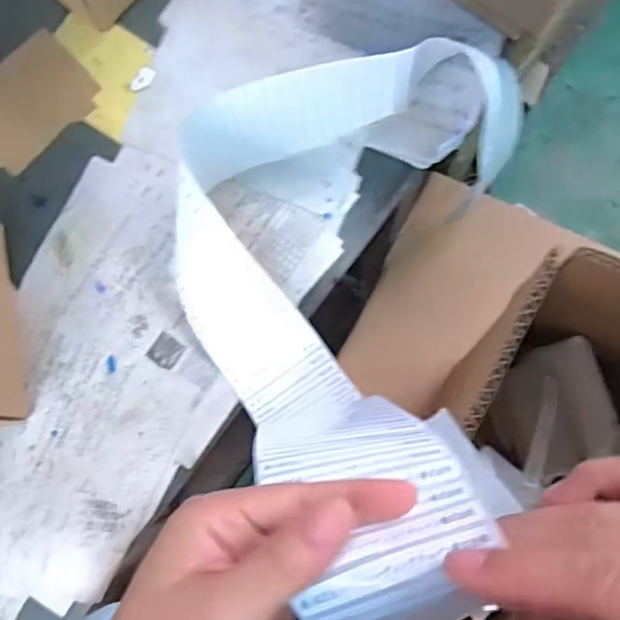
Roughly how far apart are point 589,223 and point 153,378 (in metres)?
1.135

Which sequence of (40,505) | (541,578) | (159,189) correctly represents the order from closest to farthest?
1. (541,578)
2. (40,505)
3. (159,189)

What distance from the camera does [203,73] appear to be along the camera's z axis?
56.8 centimetres

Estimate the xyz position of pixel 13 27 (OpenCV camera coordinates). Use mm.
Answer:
(-288, -269, 593)

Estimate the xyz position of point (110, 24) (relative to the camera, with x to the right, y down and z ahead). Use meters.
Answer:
(-0.184, -0.256, 0.565)

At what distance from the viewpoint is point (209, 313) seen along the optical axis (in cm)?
49.7

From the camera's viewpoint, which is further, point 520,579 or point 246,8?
point 246,8

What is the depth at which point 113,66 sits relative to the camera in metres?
0.571

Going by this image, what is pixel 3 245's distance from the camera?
51.9 cm

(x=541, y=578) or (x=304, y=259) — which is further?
(x=304, y=259)

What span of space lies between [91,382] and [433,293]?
358 mm

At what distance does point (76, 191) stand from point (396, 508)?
1.465ft

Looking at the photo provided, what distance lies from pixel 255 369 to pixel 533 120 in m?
1.124

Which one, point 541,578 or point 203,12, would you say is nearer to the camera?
point 541,578

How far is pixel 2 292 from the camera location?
497 millimetres

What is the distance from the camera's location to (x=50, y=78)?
566 millimetres

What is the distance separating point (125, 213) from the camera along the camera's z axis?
0.538 metres

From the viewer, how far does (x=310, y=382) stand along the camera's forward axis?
0.486m

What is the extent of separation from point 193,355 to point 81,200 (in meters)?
0.178

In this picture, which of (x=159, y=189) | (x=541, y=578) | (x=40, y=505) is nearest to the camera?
(x=541, y=578)

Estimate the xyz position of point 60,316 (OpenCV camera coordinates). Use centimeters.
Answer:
(-22.2, 0.7, 51.5)

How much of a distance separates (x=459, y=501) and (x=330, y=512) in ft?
0.189

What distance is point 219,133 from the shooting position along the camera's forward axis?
485 millimetres
